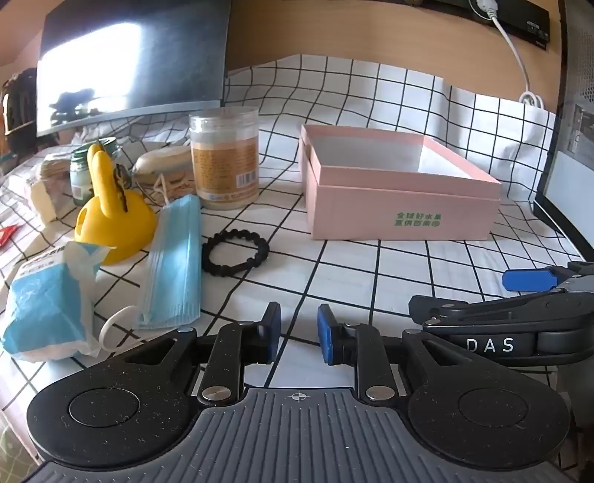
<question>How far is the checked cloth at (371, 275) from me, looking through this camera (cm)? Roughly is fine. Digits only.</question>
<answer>20</answer>
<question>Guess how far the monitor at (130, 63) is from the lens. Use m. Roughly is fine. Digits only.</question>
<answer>0.36</answer>
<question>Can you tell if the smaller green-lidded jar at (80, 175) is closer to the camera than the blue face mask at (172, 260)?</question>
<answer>no</answer>
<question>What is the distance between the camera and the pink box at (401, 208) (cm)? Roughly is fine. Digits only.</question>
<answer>22</answer>
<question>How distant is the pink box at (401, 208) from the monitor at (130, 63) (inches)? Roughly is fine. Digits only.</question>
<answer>21</answer>
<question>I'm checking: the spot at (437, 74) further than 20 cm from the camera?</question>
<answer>yes</answer>
